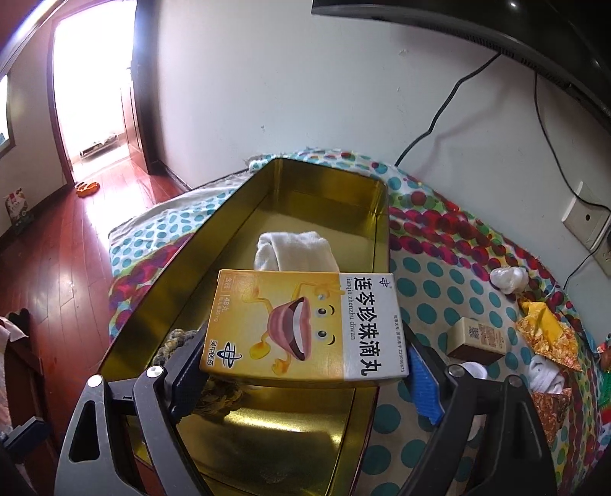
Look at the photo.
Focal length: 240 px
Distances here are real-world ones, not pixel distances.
What distance separates the spot at (253,264) from the spot at (148,219)? No need to be exact. Reply in plain English.

distance from the spot at (253,264) to the spot at (148,219) is roughly 44 cm

Estimate the camera's range to the spot at (319,135). No need to be exact. Reply in plain English.

From where the picture was taken, the spot at (319,135) is about 49 cm away.

How much distance separates the camera from the spot at (253,264)? No need to be exact. Reply in plain English.

The image puts the spot at (253,264) at a depth of 23 cm.

Say the depth of the spot at (172,224). No need to be exact. Reply in plain English.

The spot at (172,224) is at a depth of 48 cm.

